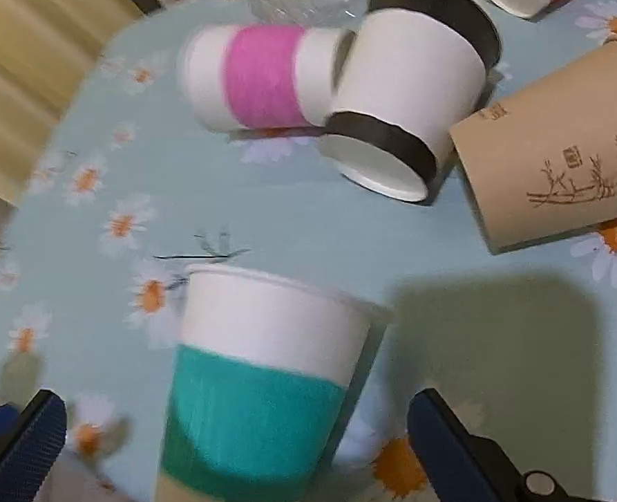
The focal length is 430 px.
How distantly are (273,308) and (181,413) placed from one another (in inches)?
1.97

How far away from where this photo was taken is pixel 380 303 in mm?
184

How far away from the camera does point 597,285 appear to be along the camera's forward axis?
144mm

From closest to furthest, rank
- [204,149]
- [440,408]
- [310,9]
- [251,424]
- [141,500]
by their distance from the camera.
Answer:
[440,408], [251,424], [141,500], [310,9], [204,149]

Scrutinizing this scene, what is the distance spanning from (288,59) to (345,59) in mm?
29

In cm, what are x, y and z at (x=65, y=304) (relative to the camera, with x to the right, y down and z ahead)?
(-18.3, 3.9, 28.2)

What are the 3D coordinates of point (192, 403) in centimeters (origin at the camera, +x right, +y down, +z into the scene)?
(-3.7, 5.0, 13.0)

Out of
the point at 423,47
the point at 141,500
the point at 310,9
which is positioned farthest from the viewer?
the point at 310,9

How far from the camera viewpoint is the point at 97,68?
48.9cm

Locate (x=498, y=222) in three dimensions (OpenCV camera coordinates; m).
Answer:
(0.069, -0.011, 0.142)

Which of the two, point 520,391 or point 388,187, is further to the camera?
point 388,187

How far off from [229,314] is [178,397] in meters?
0.04

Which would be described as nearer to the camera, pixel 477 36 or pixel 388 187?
pixel 477 36

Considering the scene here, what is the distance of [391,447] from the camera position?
0.501 ft

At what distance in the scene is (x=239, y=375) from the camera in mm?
126

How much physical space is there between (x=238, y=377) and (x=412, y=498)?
0.08m

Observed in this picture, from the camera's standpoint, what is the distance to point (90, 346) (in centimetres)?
25.0

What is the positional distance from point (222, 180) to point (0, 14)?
90.1cm

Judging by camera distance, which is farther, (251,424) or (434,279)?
(434,279)

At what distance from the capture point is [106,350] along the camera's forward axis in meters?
0.24

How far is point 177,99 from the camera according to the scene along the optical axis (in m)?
0.34

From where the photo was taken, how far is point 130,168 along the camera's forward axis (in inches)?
12.68

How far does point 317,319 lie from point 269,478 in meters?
0.06
